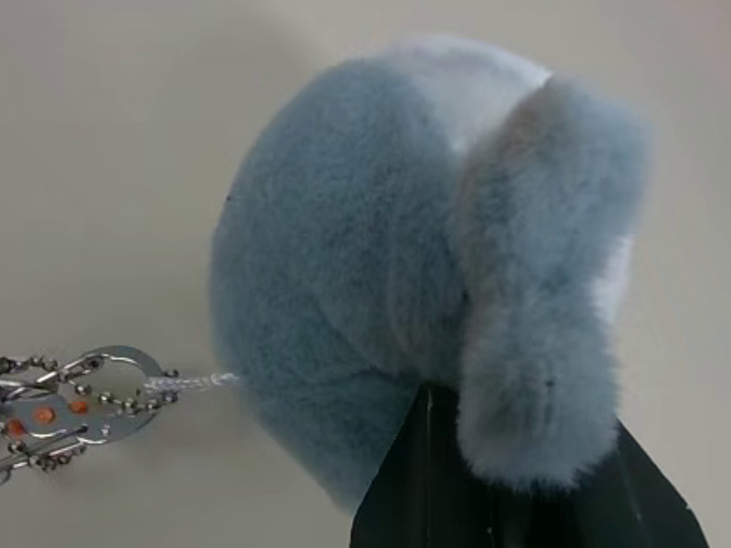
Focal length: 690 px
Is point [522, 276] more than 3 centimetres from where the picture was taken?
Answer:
yes
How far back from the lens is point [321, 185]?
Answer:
approx. 9.3 centimetres
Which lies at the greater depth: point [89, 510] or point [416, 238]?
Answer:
point [89, 510]
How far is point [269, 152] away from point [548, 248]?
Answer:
approx. 5.0 centimetres
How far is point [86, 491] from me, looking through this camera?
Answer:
approx. 12.3 centimetres
